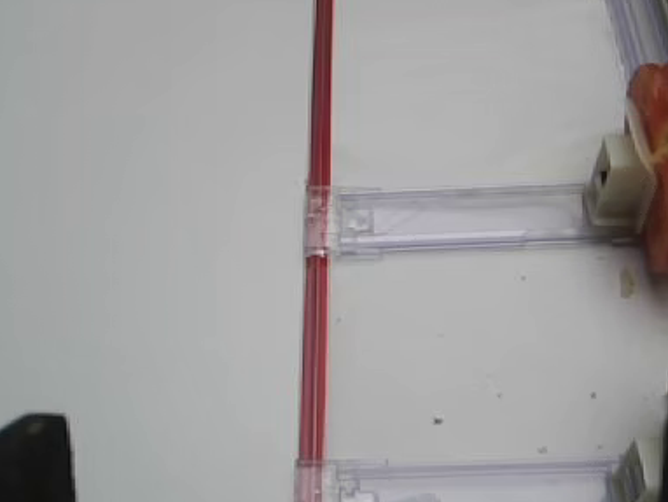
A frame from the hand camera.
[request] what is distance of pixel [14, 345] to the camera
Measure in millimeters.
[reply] Close to 342 millimeters.
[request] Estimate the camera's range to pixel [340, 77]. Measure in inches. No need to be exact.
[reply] Roughly 16 inches from the viewpoint.
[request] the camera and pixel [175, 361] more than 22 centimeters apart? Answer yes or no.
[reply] Yes.
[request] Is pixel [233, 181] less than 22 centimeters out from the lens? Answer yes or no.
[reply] No.
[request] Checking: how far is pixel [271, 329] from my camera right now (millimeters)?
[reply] About 338 millimeters from the camera.
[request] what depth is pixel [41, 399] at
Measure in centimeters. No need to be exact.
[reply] Roughly 33 centimeters.
